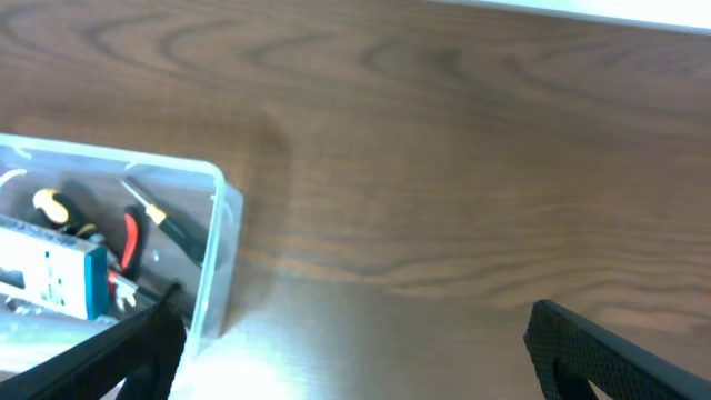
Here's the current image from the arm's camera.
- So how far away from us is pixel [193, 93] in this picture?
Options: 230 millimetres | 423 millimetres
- 423 millimetres
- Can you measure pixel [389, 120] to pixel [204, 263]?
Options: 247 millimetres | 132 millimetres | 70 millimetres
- 247 millimetres
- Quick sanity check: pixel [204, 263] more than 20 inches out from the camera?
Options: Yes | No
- No
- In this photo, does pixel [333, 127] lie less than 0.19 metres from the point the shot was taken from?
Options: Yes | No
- No
